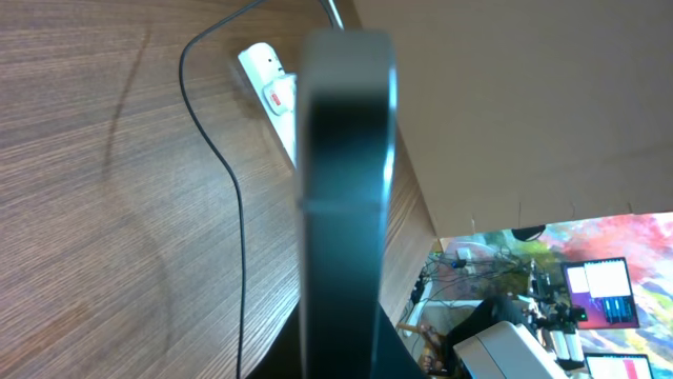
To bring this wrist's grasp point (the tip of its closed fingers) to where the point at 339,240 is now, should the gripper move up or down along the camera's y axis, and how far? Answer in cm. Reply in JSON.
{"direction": "up", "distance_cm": 2.6}

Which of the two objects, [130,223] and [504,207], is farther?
[504,207]

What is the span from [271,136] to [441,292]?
2.426 meters

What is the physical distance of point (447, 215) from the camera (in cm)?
94.5

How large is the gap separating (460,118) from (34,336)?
82.0 centimetres

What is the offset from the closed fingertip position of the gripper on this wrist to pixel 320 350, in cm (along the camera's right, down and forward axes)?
(-0.2, -0.7, -3.7)

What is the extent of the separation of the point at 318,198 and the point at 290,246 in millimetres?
478

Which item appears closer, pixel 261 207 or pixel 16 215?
pixel 16 215

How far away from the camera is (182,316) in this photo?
368mm

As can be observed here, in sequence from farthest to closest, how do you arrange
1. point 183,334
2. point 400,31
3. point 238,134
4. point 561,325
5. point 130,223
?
point 561,325 > point 400,31 > point 238,134 > point 183,334 > point 130,223

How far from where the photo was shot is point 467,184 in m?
0.881

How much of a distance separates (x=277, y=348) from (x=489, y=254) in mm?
2664

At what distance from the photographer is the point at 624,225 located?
2.028 m

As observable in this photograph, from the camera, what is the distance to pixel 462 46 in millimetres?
750

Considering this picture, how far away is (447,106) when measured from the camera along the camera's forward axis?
2.694 ft

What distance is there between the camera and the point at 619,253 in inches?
82.52

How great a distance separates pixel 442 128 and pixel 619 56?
360 millimetres

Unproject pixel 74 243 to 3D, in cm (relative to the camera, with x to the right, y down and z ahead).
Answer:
(-23.6, 4.8, 30.2)

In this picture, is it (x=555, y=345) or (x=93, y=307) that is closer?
(x=93, y=307)

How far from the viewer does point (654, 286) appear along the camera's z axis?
6.880 feet

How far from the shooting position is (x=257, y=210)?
476mm

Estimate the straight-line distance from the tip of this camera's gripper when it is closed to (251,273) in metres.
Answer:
0.380

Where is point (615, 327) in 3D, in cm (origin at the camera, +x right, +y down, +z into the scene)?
(180.7, 89.0, 218.8)

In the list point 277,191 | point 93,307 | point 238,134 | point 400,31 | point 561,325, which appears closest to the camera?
point 93,307

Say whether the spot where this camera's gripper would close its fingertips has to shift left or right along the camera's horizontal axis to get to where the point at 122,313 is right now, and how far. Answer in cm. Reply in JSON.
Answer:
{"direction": "left", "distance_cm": 20.5}

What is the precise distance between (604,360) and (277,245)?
2780 mm

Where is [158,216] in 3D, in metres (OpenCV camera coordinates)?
(-0.193, 0.028, 0.366)
